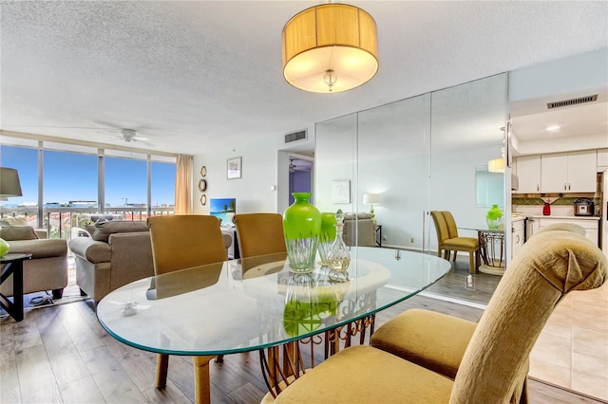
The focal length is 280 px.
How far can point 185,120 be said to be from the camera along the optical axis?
443 centimetres

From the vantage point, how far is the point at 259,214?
2.23m

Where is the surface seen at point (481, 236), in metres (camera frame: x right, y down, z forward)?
(1.98, 0.39, 3.18)

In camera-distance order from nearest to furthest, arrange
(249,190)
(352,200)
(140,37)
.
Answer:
1. (140,37)
2. (352,200)
3. (249,190)

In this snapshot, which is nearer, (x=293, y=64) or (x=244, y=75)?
(x=293, y=64)

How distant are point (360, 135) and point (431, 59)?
1740 millimetres

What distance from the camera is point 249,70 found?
9.01 feet

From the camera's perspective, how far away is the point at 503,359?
21.0 inches

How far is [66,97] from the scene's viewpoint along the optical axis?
3402 mm

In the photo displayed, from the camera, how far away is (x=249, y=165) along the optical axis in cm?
590

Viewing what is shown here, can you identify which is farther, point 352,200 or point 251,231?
point 352,200

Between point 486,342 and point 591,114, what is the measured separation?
15.5 feet

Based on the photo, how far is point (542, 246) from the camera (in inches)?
20.2

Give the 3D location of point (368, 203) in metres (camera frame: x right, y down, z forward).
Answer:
(1.04, 0.02, 4.62)

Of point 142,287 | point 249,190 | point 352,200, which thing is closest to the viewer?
point 142,287

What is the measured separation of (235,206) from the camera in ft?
19.9

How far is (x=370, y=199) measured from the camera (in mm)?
4723

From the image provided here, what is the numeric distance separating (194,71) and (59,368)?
2546 mm

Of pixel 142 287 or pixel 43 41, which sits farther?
pixel 43 41

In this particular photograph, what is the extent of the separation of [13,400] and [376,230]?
15.6 ft

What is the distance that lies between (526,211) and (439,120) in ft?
11.6

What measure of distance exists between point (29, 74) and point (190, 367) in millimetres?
3189

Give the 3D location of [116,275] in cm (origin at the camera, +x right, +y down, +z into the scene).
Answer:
(-185, 73, 281)
